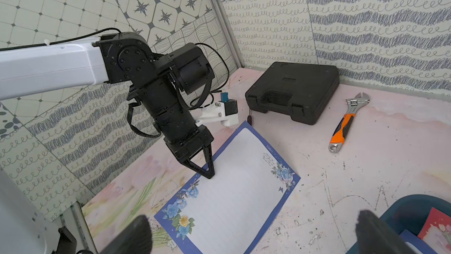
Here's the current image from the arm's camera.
In the pointing direction, the distance still to close between the jaws and the stationery paper at [217, 216] is twenty-three centimetres.
In the photo, the stationery paper at [217, 216] is found to the left of the gripper.
